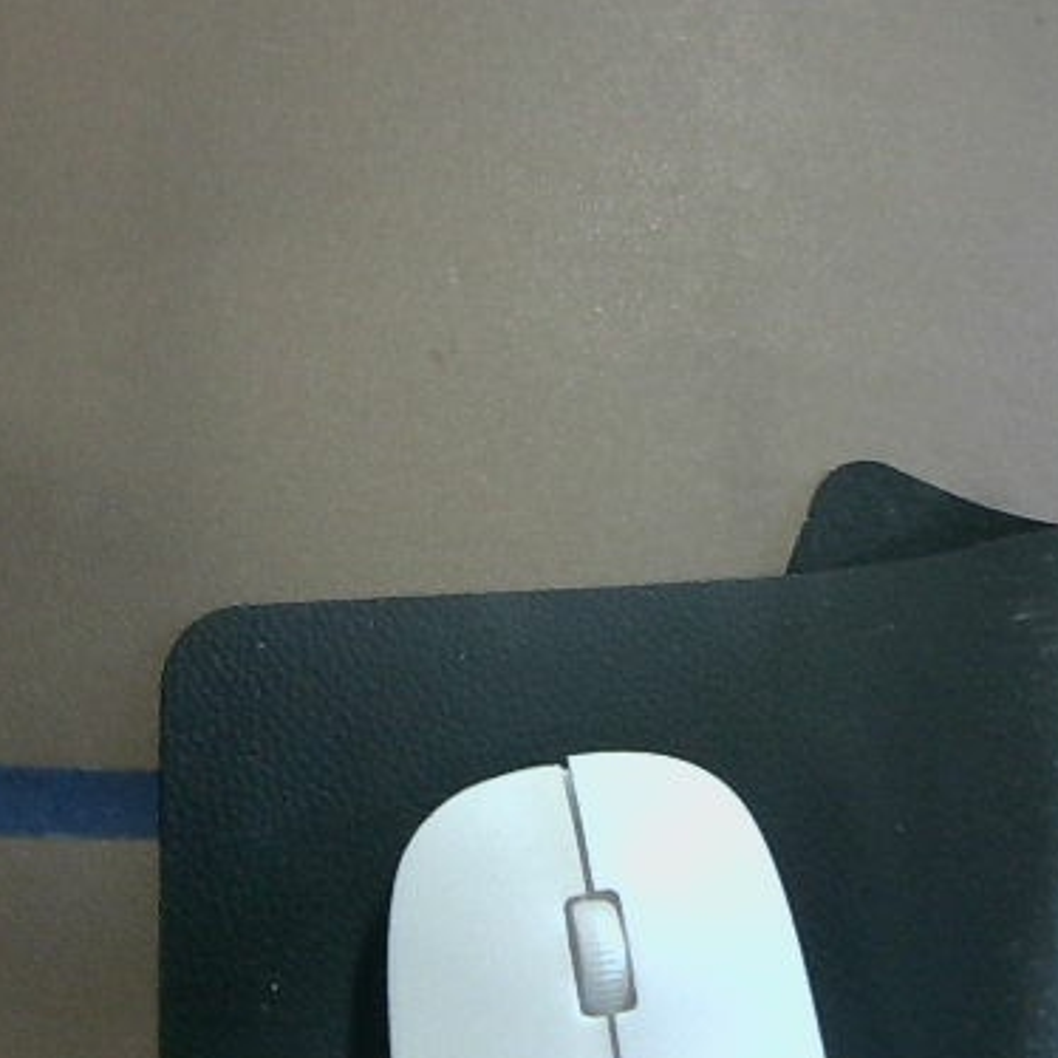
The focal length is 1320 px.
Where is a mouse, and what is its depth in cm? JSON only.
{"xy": [598, 977], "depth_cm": 17.4}
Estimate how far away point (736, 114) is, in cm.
25.6
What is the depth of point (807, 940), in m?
0.201
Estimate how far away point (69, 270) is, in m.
0.219
